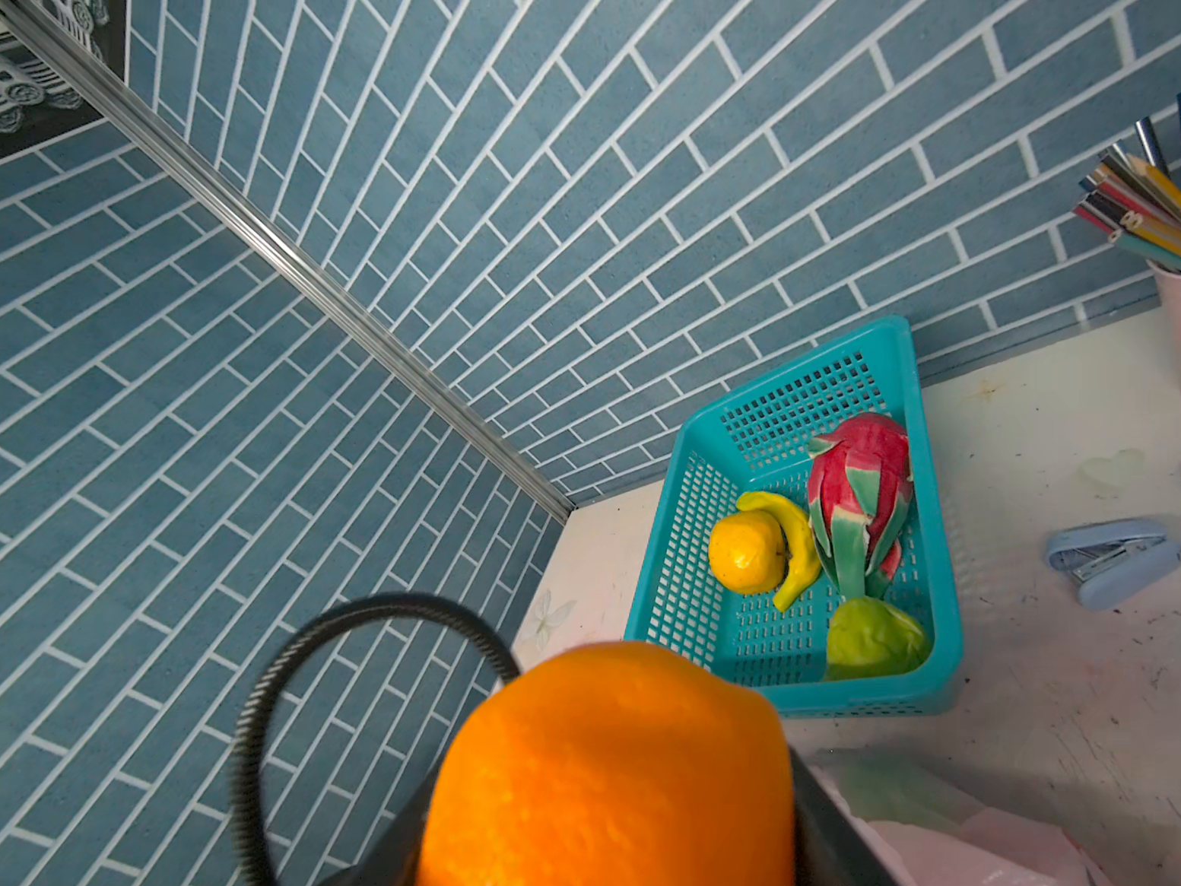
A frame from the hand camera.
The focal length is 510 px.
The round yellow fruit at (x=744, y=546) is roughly 0.071 metres across.
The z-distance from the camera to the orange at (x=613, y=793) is 0.066 metres.
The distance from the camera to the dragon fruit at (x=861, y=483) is 0.411 metres.
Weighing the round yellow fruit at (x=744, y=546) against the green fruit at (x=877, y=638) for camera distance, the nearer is the green fruit.
